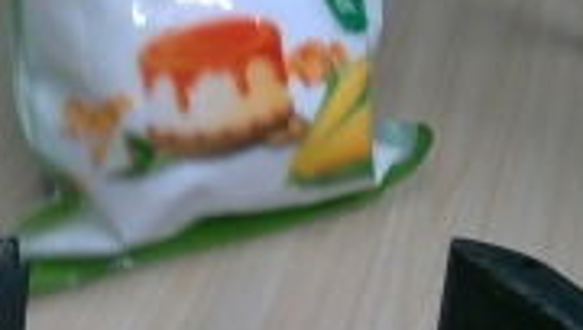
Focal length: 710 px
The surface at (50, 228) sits 180 mm from the camera.
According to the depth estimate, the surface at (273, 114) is 186 mm from the camera.
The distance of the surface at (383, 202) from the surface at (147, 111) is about 97 mm.
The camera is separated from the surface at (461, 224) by 241 mm.
